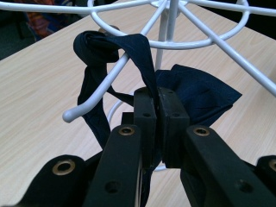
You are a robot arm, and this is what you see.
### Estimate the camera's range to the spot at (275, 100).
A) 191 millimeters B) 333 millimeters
B

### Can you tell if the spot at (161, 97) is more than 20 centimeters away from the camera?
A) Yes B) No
B

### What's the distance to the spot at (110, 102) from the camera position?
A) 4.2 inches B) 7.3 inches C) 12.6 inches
C

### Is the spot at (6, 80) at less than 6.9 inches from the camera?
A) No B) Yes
A

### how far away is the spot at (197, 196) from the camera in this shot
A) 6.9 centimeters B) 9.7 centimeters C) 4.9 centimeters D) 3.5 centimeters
A

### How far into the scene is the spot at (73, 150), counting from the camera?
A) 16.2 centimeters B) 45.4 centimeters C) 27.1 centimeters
C

